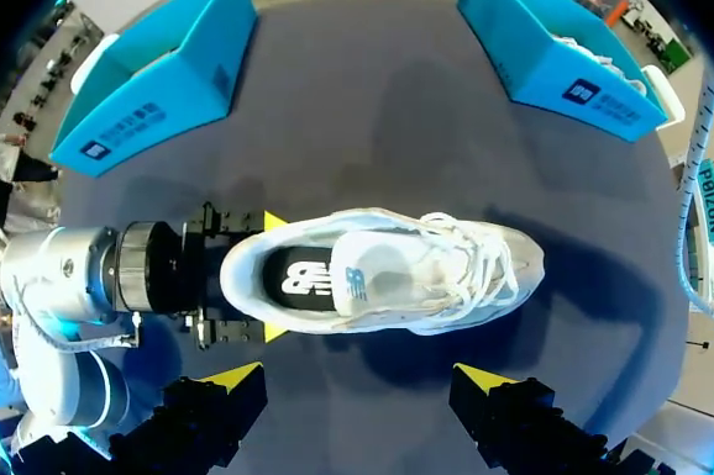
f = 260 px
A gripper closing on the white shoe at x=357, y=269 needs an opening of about 7.9 centimetres.
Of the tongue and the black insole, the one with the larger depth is the black insole.
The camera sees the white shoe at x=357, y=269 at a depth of 18.9 centimetres.
